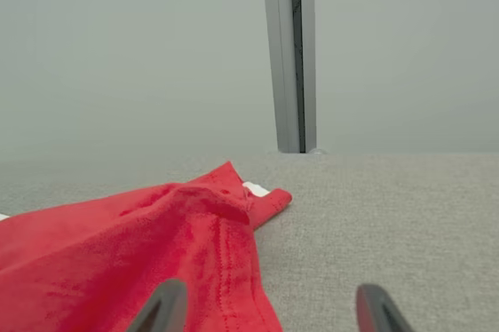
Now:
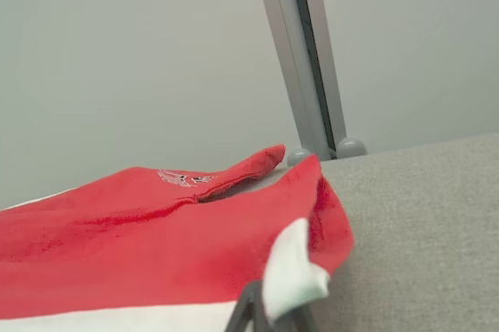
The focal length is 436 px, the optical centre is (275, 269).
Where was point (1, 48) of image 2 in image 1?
[25, 17]
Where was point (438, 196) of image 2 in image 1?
[379, 177]
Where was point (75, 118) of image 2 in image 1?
[82, 91]
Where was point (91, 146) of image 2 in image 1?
[90, 118]
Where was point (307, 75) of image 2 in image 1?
[292, 89]
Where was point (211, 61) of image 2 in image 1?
[214, 63]
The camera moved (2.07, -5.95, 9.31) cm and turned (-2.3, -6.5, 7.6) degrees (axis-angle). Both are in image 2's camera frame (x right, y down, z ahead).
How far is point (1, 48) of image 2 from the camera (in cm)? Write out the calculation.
In image 1: (25, 17)
Lens distortion: too large to triangulate
Depth by eye ≈ 58.4 cm
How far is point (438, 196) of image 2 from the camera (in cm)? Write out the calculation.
In image 1: (379, 177)
Lens distortion: small
With the camera's turn undone = (379, 177) rotated by (2.3, 6.5, -7.6) degrees = (419, 138)
Shift in y = 138 - 196 = -58 px
Pixels from centre = 138 - 269 = -131 px
Depth = (focal length * move down - pixels from centre * move ahead) / shift = (436 * (-5.95) - (-131) * 9.31) / (-58) = (-2594.2 - (-1219.61)) / (-58) = -1374.59 / (-58) = 23.7 cm
